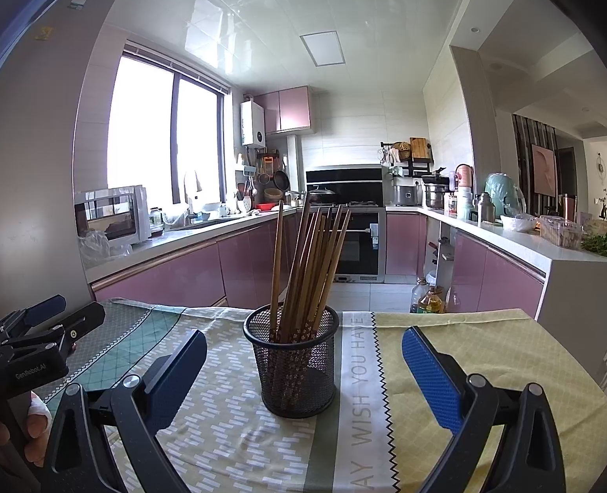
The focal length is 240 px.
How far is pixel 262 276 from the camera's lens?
177.7 cm

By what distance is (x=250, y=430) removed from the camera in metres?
0.183

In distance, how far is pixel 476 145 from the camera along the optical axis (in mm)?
1322

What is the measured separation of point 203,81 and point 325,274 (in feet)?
8.029

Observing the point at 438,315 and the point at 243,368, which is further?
the point at 438,315

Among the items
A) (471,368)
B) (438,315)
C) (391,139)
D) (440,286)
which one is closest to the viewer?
(471,368)

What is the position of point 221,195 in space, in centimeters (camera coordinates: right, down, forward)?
(-87.0, -54.5, 242.6)

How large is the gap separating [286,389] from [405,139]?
119.41 inches

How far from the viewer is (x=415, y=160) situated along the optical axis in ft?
8.329

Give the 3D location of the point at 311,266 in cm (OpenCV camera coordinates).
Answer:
(0.9, 2.2, 26.3)

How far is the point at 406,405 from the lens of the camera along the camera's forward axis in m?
0.198

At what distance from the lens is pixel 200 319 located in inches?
15.62

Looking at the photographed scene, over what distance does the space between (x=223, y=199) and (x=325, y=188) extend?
117.7cm

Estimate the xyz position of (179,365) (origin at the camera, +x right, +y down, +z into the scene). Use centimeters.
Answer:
(-4.8, 4.5, 7.6)

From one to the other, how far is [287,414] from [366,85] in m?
3.150

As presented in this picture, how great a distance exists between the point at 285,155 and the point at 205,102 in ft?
4.075

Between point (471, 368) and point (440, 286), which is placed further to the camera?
point (440, 286)

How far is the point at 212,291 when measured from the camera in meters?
1.158

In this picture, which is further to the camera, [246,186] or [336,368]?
[246,186]

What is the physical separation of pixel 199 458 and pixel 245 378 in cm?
12.8

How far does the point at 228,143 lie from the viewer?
2.332m

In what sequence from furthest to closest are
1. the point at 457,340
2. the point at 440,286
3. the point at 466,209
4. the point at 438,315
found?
the point at 440,286, the point at 466,209, the point at 438,315, the point at 457,340

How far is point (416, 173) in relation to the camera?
2570 mm
